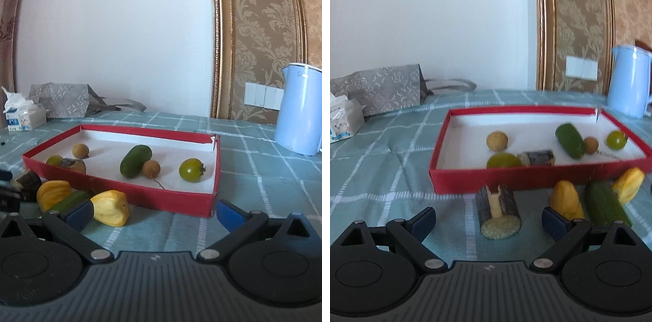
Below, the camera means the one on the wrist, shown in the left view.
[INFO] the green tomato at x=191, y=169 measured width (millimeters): 33
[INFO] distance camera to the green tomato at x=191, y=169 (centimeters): 25.2
